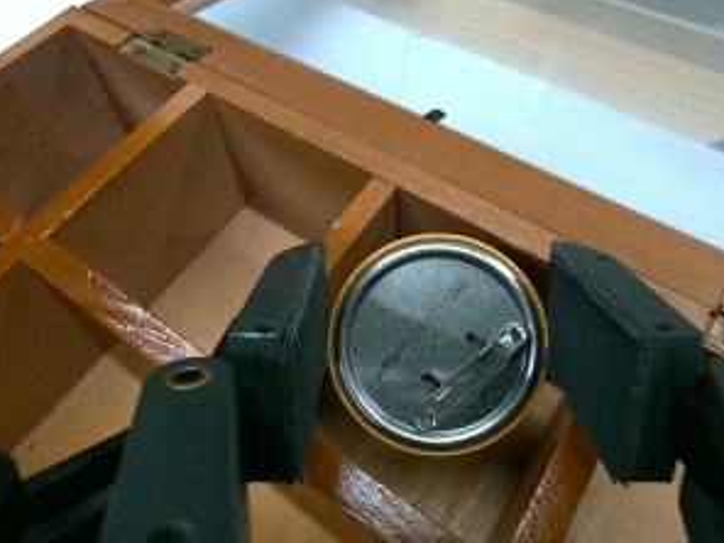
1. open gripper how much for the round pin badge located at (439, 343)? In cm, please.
~3.7 cm
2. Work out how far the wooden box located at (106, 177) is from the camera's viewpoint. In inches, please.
~5.3 in
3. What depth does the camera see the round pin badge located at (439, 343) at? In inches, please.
~3.7 in
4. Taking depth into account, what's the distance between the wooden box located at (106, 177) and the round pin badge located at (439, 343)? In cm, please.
~9.6 cm
